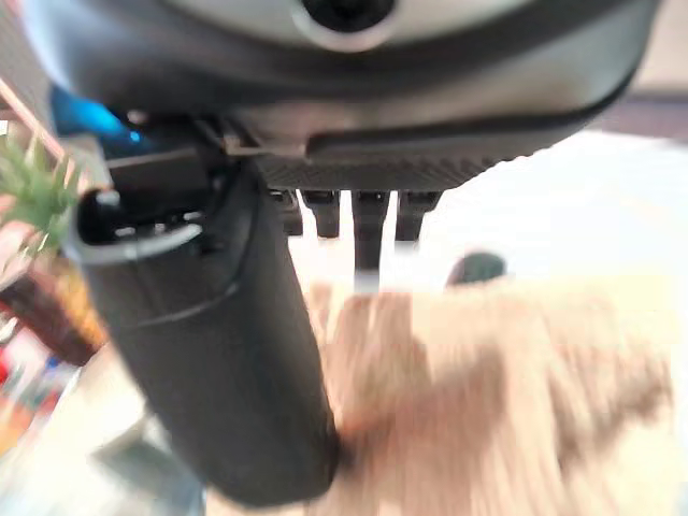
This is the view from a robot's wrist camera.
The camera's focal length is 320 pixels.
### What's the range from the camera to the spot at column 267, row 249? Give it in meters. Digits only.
0.061

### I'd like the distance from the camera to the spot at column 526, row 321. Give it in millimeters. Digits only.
119

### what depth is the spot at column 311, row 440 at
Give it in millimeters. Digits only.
93

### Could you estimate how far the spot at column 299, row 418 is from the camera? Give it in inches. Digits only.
3.3

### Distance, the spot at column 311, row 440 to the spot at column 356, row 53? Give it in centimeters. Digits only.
9.3

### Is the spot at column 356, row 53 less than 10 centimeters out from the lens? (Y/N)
Y

